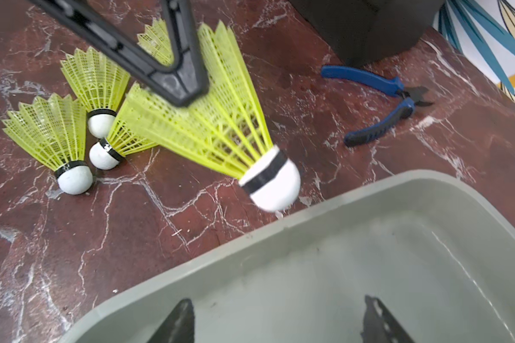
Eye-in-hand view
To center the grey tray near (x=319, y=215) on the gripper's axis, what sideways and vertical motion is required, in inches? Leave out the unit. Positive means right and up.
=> 1.2, -2.1
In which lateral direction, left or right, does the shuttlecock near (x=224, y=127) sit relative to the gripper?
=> left
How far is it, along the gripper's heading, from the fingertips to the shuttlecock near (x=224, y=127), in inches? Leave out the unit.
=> 2.2
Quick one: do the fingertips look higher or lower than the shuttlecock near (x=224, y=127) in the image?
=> lower
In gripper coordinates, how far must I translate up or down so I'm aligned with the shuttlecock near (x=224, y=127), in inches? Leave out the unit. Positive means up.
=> 1.5
